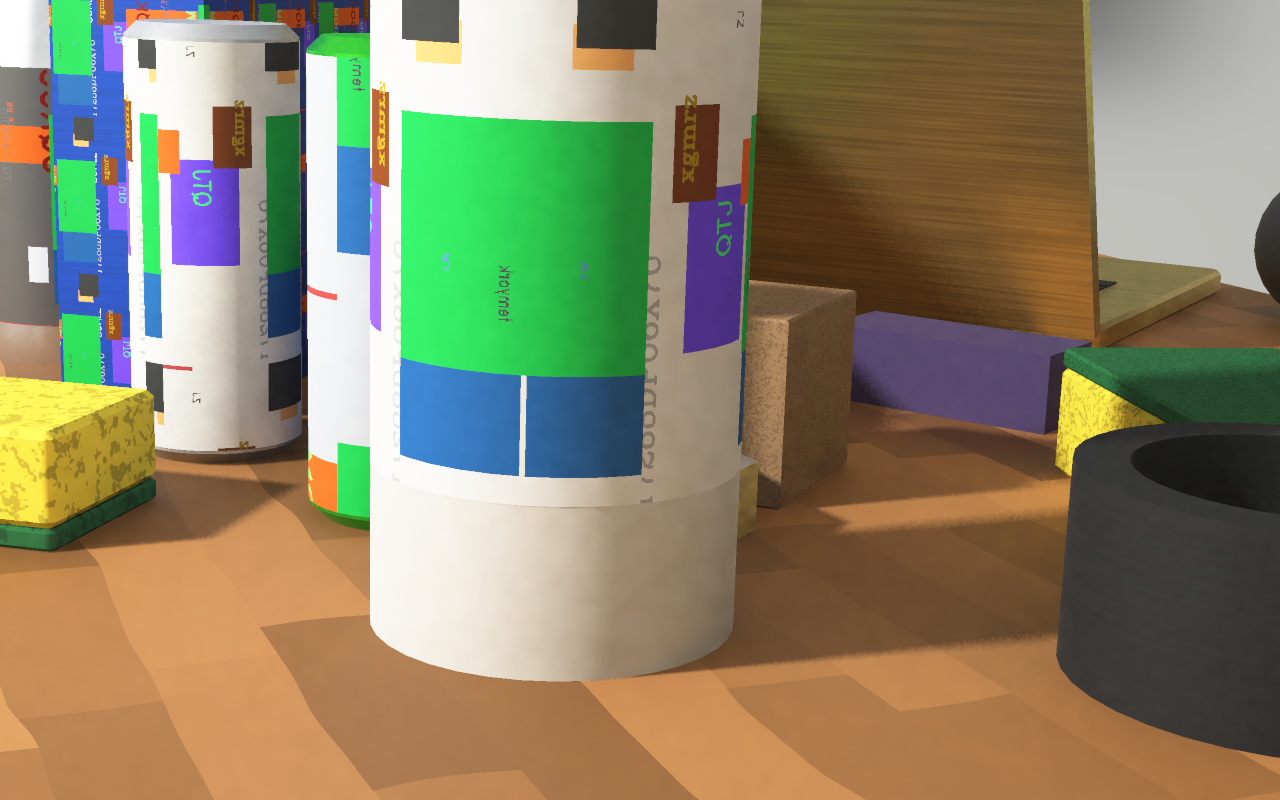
- Tell me if the spot at column 1246, row 556 is farther away than the can located at column 215, row 234.
- No.
- The spot at column 1141, row 638 closer than the spot at column 952, row 106?
- Yes.
- Report the depth value at the block located at column 960, row 370. Spell it out.
- Six hundred eighty-four millimetres.
- depth of the spot at column 49, row 210
Spell it out.
- Seven hundred sixteen millimetres.
- For this image, is the camera closer to the spot at column 456, row 422 or not, when compared with the spot at column 290, row 186?
- Yes.
